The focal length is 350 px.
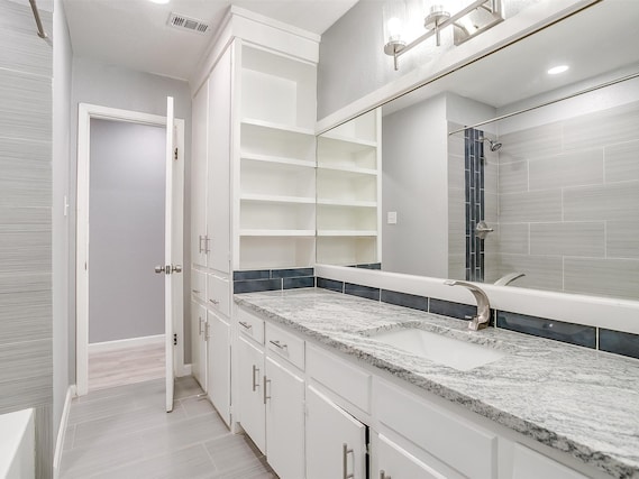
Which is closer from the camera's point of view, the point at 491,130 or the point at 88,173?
the point at 491,130

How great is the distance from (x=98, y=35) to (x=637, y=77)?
2.94 meters

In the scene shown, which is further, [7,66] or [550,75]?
[7,66]

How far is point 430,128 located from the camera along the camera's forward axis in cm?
161

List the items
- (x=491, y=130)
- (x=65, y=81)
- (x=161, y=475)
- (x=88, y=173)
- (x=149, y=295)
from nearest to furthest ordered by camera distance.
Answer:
(x=491, y=130) < (x=161, y=475) < (x=65, y=81) < (x=88, y=173) < (x=149, y=295)

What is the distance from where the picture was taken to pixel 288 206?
100 inches

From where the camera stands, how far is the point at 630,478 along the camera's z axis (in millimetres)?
531

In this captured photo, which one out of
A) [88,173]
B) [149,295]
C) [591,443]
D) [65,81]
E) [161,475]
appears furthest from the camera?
[149,295]

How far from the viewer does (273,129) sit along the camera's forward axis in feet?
7.59

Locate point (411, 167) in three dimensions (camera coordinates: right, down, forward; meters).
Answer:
(0.45, -0.35, 1.70)

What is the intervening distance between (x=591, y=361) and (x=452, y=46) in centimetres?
126

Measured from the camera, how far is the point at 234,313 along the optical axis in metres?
2.09

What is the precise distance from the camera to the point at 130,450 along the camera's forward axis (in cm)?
201

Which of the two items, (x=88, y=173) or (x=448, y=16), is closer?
(x=448, y=16)

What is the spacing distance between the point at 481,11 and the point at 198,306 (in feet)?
8.58

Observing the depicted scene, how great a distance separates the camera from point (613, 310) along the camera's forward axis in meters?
1.01

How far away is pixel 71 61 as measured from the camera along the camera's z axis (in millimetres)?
2616

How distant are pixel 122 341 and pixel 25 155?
288cm

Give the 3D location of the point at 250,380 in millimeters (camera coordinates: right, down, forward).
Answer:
(-364, 755, 1878)

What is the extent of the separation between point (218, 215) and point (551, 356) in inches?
77.5

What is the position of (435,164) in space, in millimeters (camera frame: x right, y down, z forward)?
(529, -343, 1597)

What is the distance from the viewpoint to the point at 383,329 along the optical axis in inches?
53.7

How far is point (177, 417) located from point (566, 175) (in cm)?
256
